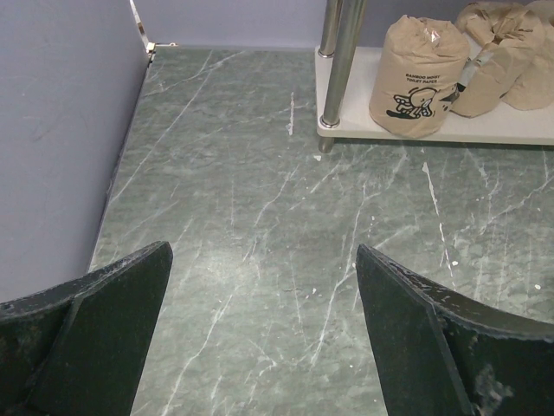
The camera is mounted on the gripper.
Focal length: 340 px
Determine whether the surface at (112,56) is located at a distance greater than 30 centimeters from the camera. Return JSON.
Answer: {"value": true}
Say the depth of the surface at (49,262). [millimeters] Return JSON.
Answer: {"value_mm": 416}
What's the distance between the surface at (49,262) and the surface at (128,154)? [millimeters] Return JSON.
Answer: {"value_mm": 216}
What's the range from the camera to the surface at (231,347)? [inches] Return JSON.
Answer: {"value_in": 16.6}
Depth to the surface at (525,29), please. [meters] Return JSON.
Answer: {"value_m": 0.428}
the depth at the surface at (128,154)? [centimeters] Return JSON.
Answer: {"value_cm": 56.1}
